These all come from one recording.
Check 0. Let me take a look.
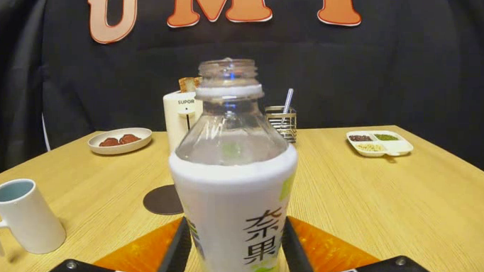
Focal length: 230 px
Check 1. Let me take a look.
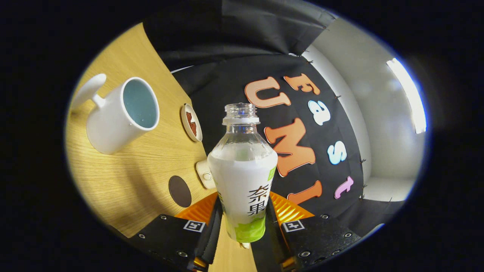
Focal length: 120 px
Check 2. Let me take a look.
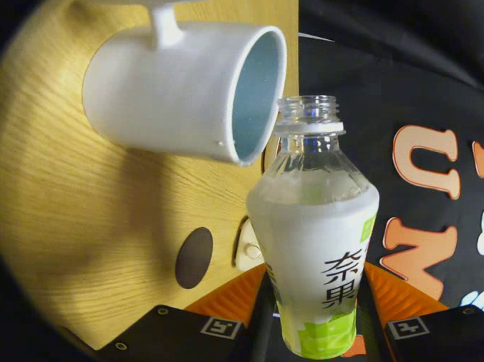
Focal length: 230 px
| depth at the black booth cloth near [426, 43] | 0.55 m. |
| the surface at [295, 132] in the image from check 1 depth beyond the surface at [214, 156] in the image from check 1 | 0.65 m. |
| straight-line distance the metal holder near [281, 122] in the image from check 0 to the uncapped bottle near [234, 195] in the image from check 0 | 0.45 m. |
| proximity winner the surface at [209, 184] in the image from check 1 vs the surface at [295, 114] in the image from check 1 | The surface at [209, 184] in the image from check 1. |
